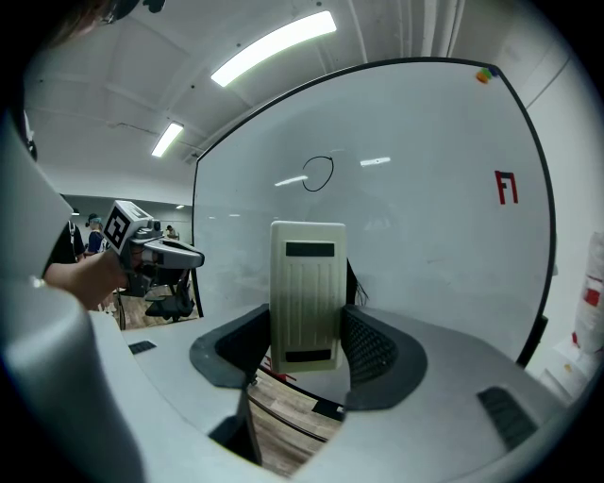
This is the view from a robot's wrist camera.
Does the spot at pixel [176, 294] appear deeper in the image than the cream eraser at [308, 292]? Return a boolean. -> True
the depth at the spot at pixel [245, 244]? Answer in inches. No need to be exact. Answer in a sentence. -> The z-distance from the camera to the spot at pixel [245, 244] is 16 inches.
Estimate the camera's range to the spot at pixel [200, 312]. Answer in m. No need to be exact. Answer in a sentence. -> The spot at pixel [200, 312] has a depth from the camera of 0.66 meters.
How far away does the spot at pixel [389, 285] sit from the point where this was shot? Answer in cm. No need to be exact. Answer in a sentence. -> Looking through the camera, the spot at pixel [389, 285] is about 22 centimeters away.
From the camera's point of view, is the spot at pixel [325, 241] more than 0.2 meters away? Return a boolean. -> False
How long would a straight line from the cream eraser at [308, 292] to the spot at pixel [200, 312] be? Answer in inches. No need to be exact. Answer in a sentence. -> The segment joining the cream eraser at [308, 292] and the spot at pixel [200, 312] has a length of 36 inches.
